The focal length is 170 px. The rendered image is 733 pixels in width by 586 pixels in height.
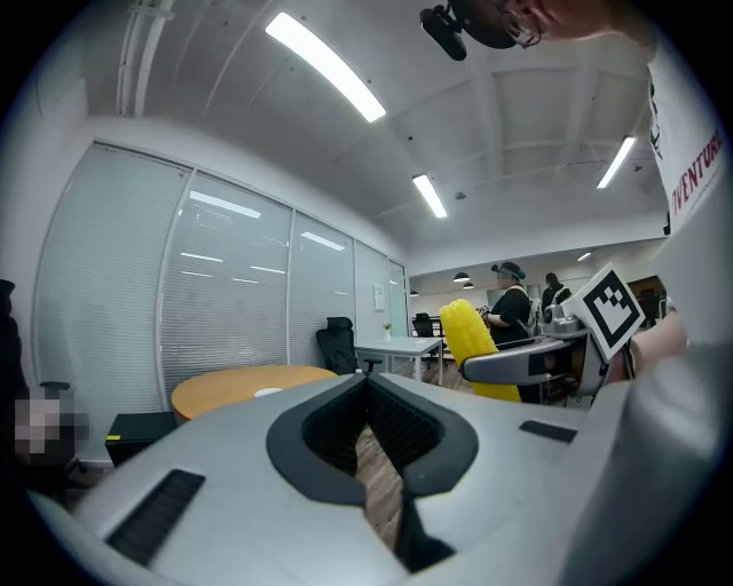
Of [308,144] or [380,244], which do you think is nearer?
[308,144]

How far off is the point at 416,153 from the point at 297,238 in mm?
2259

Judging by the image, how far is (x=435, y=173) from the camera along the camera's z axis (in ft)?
8.426

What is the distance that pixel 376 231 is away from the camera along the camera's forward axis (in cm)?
318.7

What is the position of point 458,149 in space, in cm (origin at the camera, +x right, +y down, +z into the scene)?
(144.0, -220.9, 204.3)

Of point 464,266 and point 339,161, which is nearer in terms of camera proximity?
point 339,161

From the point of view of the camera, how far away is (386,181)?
9.265 feet

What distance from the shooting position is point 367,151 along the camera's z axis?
2215mm

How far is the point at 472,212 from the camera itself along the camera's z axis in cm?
352.1

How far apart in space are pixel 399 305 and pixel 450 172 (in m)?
2.755

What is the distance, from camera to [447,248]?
3773 millimetres

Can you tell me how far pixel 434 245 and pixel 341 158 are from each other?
2792 millimetres

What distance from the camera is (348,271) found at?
2.402 meters

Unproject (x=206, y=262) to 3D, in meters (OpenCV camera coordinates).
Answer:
(-1.233, -0.221, 1.050)

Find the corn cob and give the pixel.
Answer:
[472, 338]

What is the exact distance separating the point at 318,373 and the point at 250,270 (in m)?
1.045

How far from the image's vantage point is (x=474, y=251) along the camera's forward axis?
3430 mm

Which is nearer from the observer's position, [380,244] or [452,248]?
[380,244]
